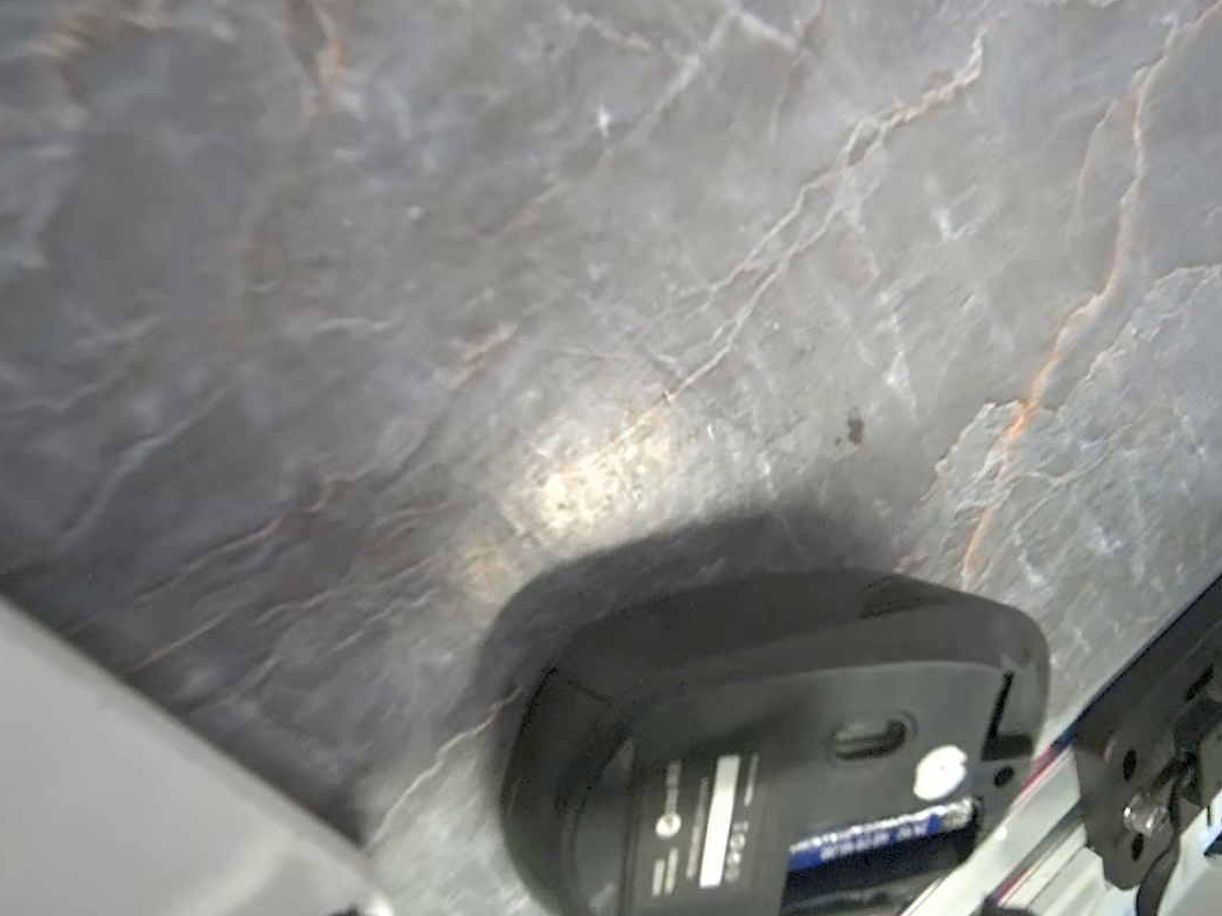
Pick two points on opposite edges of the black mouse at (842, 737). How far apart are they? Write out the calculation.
Physical span: about 9.3 cm
Opposite edges: (498, 807), (1047, 697)
Span in the image = sqrt((1047 - 498)^2 + (807 - 697)^2) = 560 px
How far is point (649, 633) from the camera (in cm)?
12.0
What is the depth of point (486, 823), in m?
0.127
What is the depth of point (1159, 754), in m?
0.227
